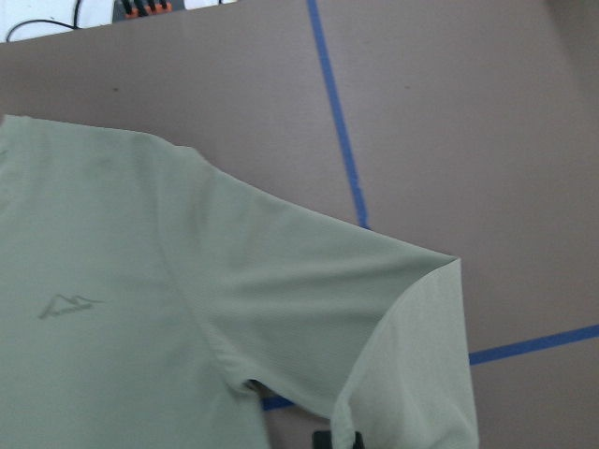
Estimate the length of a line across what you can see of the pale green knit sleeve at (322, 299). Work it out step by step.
Actual span ~ 16.1 cm
Opposite edges: (283, 395), (353, 225)
Span in the image = sqrt((353 - 283)**2 + (395 - 225)**2) = 184 px
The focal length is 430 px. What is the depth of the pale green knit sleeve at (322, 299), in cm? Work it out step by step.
Distance from the camera = focal length * actual span / span in the image = 430 * 16.1 / 184 = 37.6 cm
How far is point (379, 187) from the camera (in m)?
0.411
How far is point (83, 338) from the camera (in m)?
0.377
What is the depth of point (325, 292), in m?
0.387
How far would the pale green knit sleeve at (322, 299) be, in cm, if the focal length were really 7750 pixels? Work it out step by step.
Distance from the camera = focal length * actual span / span in the image = 7750 * 16.1 / 184 = 678.1 cm
